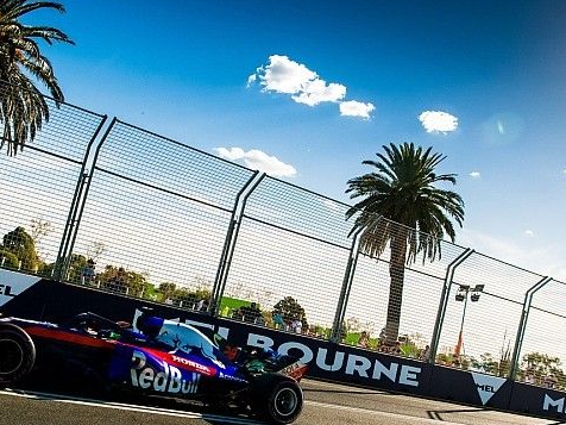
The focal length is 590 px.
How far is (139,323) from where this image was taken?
703 centimetres

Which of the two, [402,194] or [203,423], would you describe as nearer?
[203,423]

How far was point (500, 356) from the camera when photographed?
1703 centimetres

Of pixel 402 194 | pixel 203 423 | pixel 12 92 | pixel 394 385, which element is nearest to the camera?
pixel 203 423

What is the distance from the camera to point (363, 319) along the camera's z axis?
1435cm

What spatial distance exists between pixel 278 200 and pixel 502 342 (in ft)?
27.6

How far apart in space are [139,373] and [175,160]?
553cm

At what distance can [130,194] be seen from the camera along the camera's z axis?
10835 mm

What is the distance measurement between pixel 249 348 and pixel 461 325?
871cm

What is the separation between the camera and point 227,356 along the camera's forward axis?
767 cm

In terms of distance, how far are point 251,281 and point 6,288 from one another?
4857 mm

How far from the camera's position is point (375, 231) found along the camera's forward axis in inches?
592

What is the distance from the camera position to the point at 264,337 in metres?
13.2

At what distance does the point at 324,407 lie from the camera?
963 centimetres

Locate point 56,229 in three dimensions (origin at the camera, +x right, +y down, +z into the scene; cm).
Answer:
(-409, 30, 1043)

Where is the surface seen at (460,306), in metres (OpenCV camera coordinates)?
(4.62, 2.47, 15.71)

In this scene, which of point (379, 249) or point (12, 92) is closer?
point (12, 92)

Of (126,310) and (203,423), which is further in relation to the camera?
(126,310)

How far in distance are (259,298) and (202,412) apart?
5623mm

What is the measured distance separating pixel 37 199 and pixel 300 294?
603cm

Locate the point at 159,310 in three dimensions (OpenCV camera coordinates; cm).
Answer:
(-249, 198, 1177)

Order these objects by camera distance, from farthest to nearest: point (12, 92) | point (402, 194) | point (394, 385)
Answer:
point (402, 194), point (394, 385), point (12, 92)

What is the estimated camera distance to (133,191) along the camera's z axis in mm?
10865
